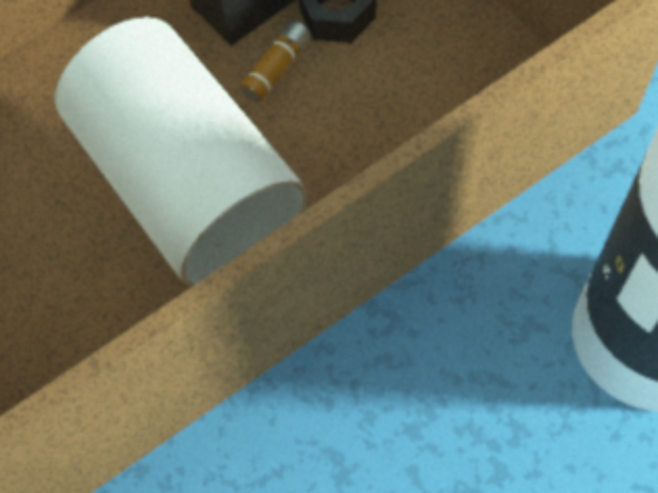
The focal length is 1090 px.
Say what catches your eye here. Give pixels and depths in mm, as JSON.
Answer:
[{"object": "battery", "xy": [274, 61], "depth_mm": 604}, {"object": "mug", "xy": [176, 147], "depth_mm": 479}]

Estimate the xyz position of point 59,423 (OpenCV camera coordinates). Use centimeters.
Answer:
(-10.9, 7.2, 43.5)

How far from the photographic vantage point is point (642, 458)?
0.53m

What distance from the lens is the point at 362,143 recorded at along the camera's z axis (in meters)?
0.60

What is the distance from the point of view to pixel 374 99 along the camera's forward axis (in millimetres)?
608

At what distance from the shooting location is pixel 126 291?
1.853 ft

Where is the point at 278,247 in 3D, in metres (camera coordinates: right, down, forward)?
(-0.020, 0.000, 0.444)

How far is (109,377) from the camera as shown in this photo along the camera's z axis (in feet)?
1.42

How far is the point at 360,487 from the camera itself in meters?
0.52

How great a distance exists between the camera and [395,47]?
622 mm

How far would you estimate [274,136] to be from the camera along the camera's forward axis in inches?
23.64
